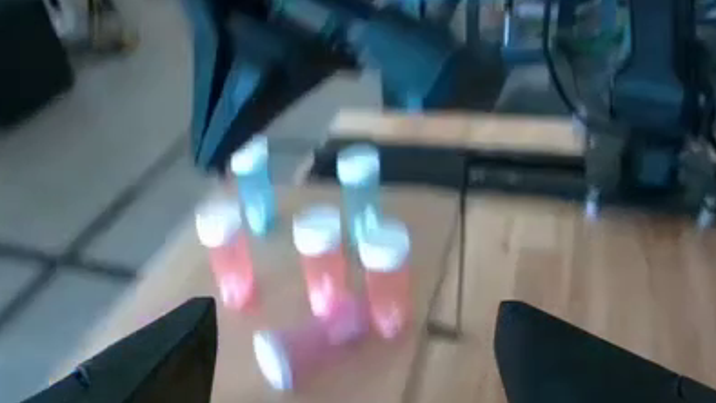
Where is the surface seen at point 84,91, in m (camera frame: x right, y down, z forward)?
(-1.605, -0.645, 3.356)

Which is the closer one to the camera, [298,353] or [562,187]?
[298,353]

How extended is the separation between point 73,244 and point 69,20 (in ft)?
8.383

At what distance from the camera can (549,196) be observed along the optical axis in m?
0.682

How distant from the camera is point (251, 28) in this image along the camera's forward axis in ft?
0.830

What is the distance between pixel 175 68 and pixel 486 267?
3.361 m

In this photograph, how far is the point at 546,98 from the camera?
2463 millimetres

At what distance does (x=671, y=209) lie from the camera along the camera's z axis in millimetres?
632

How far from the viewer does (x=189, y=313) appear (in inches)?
3.69

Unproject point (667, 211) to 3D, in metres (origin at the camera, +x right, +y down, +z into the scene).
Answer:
(0.320, 0.011, 0.634)

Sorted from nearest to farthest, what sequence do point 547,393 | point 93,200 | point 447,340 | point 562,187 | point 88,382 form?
point 88,382, point 547,393, point 447,340, point 562,187, point 93,200

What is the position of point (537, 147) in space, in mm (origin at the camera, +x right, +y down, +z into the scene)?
(224, -67, 765)

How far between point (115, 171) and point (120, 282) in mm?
808

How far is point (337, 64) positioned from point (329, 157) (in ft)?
1.651

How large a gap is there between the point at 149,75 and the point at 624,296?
11.205 feet

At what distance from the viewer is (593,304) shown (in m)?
0.540

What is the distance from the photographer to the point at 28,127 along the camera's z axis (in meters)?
3.016

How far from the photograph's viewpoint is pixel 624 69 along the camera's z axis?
0.604 metres

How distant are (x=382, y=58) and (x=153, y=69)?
3645 mm

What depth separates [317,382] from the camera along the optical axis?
309mm

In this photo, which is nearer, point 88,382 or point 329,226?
point 88,382

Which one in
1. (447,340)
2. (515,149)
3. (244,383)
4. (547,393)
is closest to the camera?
(547,393)

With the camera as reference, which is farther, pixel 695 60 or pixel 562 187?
pixel 562 187
